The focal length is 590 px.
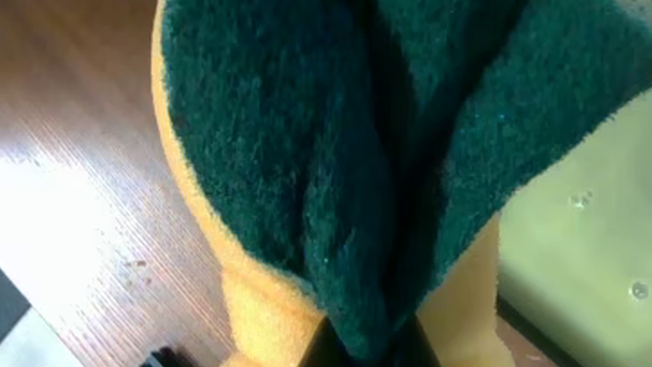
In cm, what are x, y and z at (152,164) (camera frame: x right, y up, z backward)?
(-14.0, 1.6, -49.0)

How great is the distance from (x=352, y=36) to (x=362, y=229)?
0.092ft

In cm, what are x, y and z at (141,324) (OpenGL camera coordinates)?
(-14.4, -11.1, -48.5)

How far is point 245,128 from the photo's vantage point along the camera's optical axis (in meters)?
0.084

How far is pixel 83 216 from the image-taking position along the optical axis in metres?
0.503

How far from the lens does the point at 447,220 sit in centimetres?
8.5

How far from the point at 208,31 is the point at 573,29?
2.03 inches

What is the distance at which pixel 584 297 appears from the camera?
1.305ft

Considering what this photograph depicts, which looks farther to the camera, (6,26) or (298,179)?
(6,26)

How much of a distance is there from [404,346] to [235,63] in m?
0.046

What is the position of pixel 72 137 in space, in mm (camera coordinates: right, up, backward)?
(-212, 40, -510)

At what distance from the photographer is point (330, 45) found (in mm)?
84

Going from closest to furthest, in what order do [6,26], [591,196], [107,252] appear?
1. [591,196]
2. [107,252]
3. [6,26]

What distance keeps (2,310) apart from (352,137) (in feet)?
5.321

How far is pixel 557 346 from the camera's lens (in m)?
0.400

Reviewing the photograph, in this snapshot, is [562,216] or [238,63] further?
[562,216]

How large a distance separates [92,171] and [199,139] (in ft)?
1.482

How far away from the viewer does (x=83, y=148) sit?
19.95 inches

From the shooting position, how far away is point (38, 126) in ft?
1.701

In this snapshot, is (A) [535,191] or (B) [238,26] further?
(A) [535,191]

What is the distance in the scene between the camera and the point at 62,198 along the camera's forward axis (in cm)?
50.8

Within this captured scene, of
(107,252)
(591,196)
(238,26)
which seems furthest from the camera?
(107,252)
